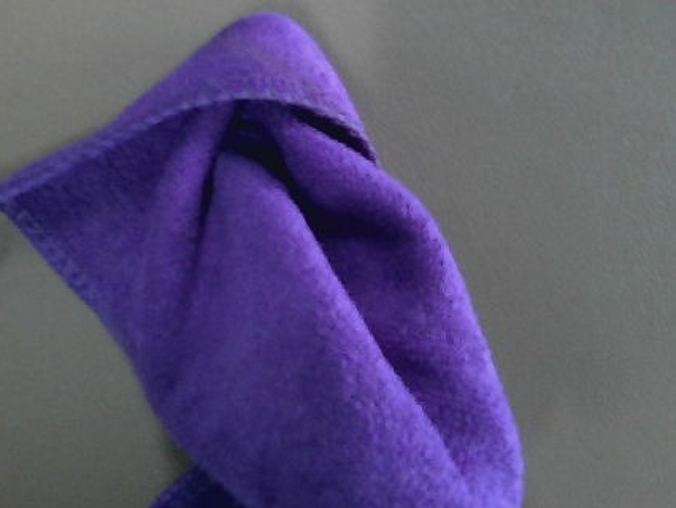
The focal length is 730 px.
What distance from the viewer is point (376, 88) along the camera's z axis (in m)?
0.178

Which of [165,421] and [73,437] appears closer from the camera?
[165,421]

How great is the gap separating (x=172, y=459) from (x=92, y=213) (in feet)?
0.210

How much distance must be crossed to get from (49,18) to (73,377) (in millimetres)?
90

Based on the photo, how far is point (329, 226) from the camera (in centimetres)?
16.2

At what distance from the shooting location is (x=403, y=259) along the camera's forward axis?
15.9cm

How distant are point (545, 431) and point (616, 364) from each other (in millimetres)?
24

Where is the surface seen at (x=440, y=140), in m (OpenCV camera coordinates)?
(0.025, -0.028, 0.179)

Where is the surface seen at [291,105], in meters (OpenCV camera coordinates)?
(-0.010, -0.033, 0.161)

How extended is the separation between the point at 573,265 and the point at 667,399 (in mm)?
39

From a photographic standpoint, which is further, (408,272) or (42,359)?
(42,359)

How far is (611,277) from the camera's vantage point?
0.180 m

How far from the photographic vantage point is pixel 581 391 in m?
0.182

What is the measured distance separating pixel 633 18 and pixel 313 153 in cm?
8.7

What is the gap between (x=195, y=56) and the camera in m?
0.174

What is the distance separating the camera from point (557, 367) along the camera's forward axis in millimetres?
182

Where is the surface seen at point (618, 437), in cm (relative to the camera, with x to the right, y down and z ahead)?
(6.8, 4.4, 18.3)

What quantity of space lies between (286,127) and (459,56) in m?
0.050

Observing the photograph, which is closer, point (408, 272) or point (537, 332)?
point (408, 272)

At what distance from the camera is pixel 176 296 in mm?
161

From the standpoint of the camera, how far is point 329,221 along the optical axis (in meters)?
0.162
